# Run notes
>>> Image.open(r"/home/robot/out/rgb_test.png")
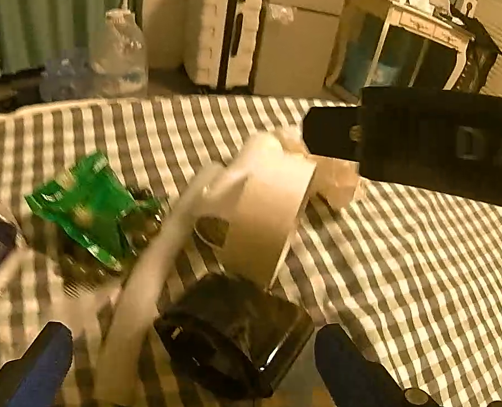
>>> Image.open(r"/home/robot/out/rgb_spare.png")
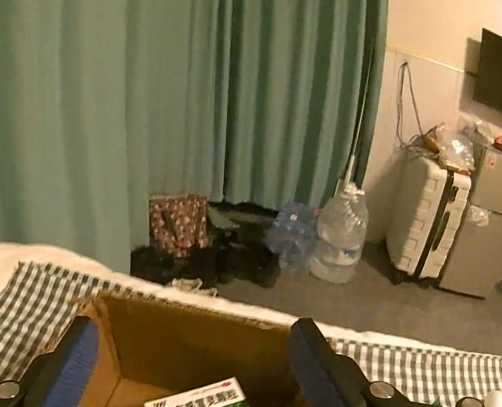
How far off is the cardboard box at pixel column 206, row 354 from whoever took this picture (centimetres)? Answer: 30.1
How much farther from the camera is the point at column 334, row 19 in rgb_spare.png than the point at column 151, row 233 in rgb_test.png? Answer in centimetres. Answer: 145.2
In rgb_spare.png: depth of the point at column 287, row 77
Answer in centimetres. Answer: 187.7
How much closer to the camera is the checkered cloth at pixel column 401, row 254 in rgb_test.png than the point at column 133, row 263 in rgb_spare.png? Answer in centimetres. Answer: 109.4
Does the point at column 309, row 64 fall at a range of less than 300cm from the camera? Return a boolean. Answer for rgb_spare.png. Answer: true
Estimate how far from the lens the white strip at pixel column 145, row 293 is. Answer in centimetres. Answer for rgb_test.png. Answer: 18.9
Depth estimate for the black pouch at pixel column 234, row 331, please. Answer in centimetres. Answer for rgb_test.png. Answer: 14.8
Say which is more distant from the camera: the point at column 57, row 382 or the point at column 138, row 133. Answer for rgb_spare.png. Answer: point at column 138, row 133
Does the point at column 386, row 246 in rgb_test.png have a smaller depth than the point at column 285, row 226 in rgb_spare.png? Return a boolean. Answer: true
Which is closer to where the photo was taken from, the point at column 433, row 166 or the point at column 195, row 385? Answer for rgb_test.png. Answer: point at column 433, row 166
